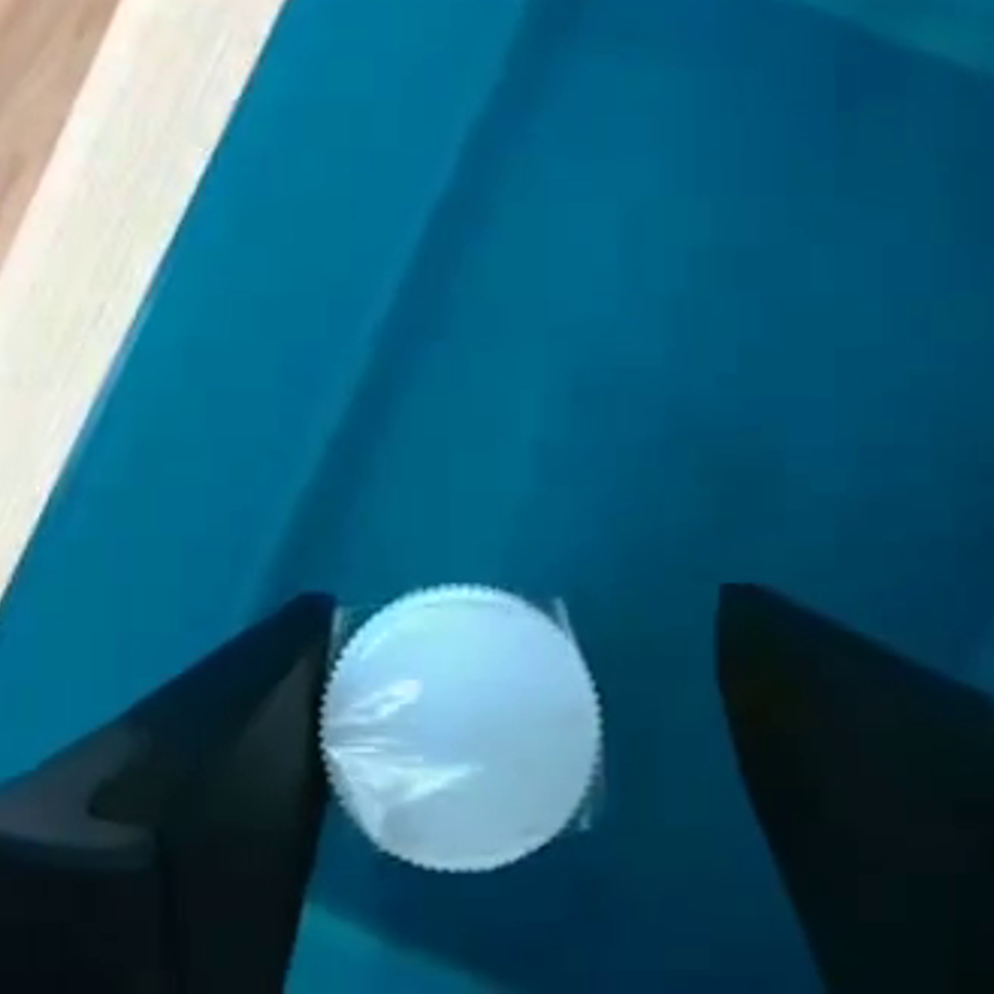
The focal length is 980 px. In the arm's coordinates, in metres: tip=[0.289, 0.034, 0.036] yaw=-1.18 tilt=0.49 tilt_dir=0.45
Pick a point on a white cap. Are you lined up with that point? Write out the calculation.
White cap: at (460, 729)
Where the gripper would land: (522, 629)
Gap right in the picture ≈ -0.007 m
Gap up in the picture ≈ -0.009 m
Picture right, in the arm's axes = (cos(yaw), sin(yaw)) = (cos(-1.18), sin(-1.18)) = (0.381, -0.925)
Picture up, in the arm's axes = (-sin(yaw), cos(yaw)) = (0.925, 0.381)
Move = gap right · picture right + gap up · picture up = -0.007 · (0.381, -0.925) + (-0.009) · (0.925, 0.381) = (-0.011, 0.003) m
New position = tip + move = (0.289, 0.034) + (-0.011, 0.003) = (0.278, 0.037) m
Length of the move = √((-0.011)² + 0.003²) = 0.011 m
Lined up (within 0.02 m)? 0.011 < 0.02, so yes
